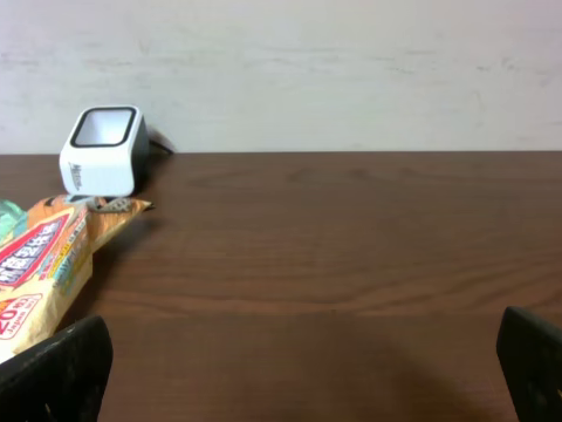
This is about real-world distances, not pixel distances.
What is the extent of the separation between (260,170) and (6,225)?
11.98 inches

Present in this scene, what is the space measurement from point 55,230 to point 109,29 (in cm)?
32.3

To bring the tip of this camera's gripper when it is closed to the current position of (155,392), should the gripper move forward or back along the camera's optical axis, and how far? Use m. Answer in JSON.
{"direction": "forward", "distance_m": 0.166}

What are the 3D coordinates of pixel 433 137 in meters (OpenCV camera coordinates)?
(0.241, -0.115, 0.586)

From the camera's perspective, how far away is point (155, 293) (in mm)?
343

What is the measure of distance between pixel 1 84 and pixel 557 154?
850 mm

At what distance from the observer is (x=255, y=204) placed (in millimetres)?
470

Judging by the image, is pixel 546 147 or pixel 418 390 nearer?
pixel 418 390

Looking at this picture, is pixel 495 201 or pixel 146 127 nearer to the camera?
pixel 495 201

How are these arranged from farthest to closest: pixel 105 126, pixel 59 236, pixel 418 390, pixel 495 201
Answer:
1. pixel 105 126
2. pixel 495 201
3. pixel 59 236
4. pixel 418 390

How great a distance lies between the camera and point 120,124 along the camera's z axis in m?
0.509

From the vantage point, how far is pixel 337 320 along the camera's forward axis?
1.012 feet

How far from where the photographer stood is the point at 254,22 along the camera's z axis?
20.27 inches

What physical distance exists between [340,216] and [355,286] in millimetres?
116

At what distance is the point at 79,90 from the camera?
22.57 inches

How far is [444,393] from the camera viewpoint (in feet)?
0.820

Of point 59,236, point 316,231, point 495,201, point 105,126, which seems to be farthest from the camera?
point 105,126

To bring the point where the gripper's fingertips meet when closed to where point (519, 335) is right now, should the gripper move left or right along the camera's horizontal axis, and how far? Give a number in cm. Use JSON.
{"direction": "right", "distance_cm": 5.0}

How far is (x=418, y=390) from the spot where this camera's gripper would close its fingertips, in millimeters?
201

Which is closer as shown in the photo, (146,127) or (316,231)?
(316,231)

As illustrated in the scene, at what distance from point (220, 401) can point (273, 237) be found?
0.187m

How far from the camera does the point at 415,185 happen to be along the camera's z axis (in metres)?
0.498

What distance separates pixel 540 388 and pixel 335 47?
520mm

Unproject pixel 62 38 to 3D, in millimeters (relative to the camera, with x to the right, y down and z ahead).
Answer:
(-303, -240, 536)

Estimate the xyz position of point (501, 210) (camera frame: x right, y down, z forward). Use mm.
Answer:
(264, -1, 440)

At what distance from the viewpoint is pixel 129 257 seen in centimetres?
38.9

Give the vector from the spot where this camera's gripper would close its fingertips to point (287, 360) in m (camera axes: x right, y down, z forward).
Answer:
(0.001, 0.075, 0.183)
